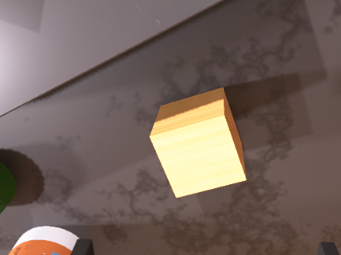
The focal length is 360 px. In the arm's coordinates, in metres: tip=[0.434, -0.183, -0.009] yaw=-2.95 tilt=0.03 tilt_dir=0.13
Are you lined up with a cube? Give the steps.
Cube: pixel (198, 143)
Where the gripper would land: (208, 157)
Offset right in the image ~ -0.005 m
Offset up in the image ~ 0.009 m
Image right, in the arm's axes = (cos(yaw), sin(yaw)) = (cos(-2.95), sin(-2.95)) = (-0.982, -0.190)
Image up, in the arm's axes = (-sin(yaw), cos(yaw)) = (0.190, -0.982)
Move = offset right * image right + offset up * image up = -0.005 * (-0.982, -0.190) + 0.009 * (0.190, -0.982) = (0.007, -0.008) m
New position = tip + move = (0.434, -0.183) + (0.007, -0.008) = (0.441, -0.191) m
Distance to move = sqrt(0.007**2 + (-0.008)**2) = 0.011 m
Lined up (within 0.02 m)? 0.011 < 0.02, so yes
